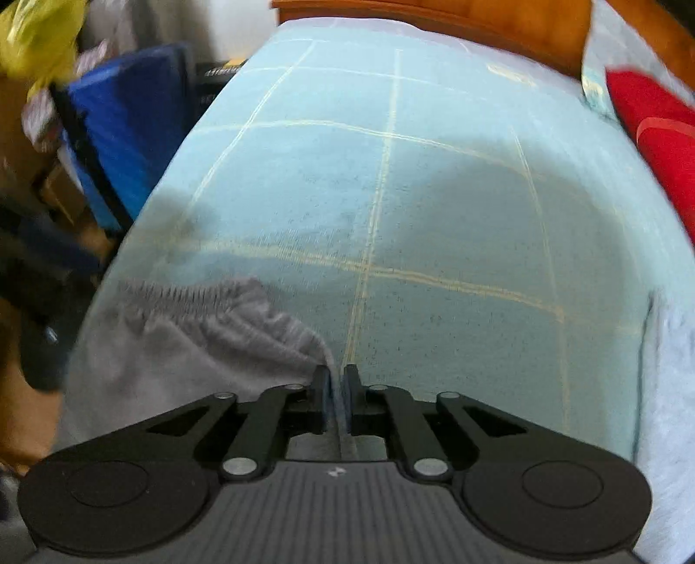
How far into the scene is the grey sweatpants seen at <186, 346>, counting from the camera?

About 15.8 cm.

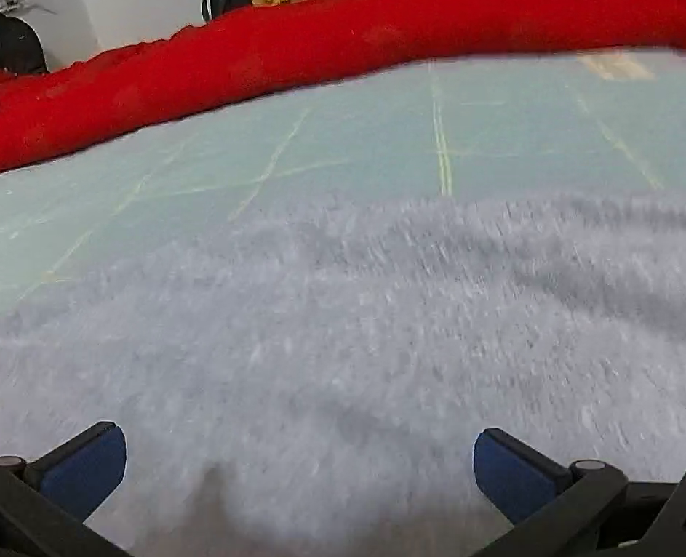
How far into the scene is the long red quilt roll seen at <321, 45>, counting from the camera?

About 75.1 cm.

